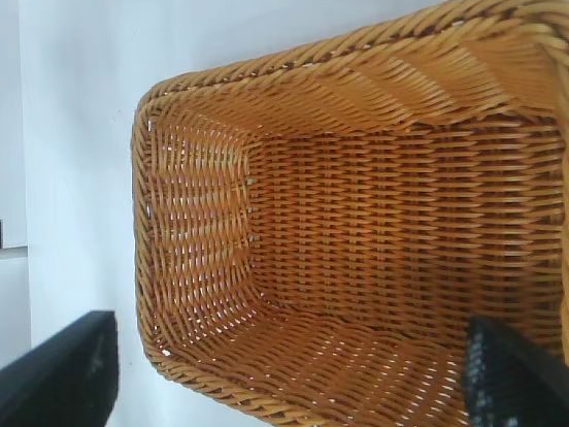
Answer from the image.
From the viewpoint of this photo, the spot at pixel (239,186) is 16 inches away.
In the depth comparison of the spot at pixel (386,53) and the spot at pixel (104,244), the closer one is the spot at pixel (386,53).
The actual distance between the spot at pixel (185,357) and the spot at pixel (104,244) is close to 12 inches.
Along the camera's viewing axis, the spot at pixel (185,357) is 13 inches out.
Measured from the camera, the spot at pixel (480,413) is 4 inches away.
